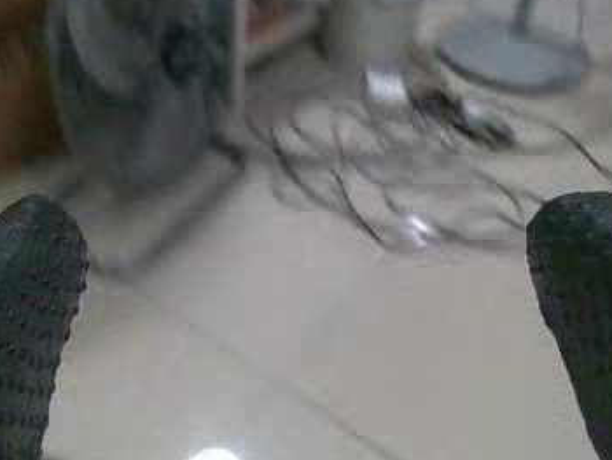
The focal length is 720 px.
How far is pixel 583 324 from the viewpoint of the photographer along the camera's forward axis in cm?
9.3

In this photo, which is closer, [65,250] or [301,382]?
[65,250]

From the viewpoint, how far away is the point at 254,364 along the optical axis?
1018 mm

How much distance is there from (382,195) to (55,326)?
1.23 metres

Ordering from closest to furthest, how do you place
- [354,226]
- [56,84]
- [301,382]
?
[56,84], [301,382], [354,226]

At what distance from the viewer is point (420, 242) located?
122.7cm

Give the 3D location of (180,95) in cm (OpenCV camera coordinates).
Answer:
(-18.9, -20.3, 105.4)

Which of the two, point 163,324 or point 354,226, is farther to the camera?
point 354,226

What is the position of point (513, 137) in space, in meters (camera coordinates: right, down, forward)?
(0.414, -0.188, 1.459)

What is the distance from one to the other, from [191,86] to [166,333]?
0.37 metres

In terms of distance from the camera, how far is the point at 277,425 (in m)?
0.96

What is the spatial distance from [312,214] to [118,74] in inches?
17.46

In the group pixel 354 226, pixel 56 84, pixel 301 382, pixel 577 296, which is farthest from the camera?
pixel 354 226

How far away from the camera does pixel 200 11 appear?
106.5 cm

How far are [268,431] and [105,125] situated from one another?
0.47 metres

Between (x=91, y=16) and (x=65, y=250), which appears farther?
(x=91, y=16)

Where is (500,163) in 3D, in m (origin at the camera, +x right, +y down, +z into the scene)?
(0.376, -0.130, 1.408)

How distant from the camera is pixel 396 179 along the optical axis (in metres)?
1.34

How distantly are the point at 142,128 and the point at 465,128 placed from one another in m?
0.71

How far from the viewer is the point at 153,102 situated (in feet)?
3.37

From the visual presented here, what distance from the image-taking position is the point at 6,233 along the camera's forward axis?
0.08 meters

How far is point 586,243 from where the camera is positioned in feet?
0.29

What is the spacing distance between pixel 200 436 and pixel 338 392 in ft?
0.65
